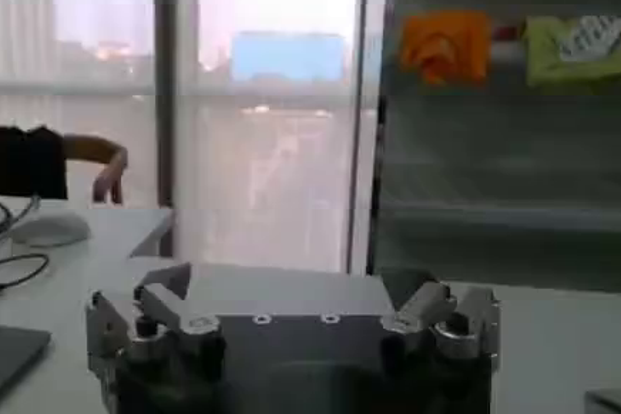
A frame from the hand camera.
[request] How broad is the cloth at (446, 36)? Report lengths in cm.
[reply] My estimate is 18.1cm.
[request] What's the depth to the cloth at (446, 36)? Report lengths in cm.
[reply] It's roughly 99.5cm from the lens.
